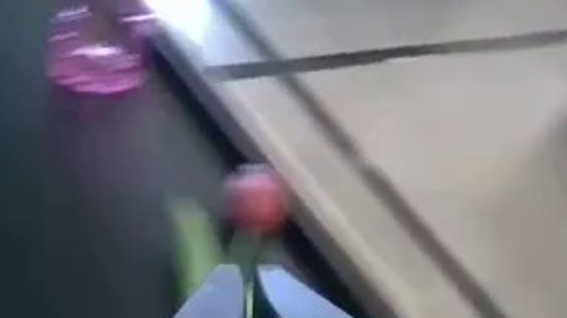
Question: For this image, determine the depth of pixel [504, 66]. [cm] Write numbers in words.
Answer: Two hundred sixty-eight centimetres

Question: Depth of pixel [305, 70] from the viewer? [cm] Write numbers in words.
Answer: Two hundred eighteen centimetres

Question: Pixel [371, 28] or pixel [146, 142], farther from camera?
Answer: Pixel [371, 28]

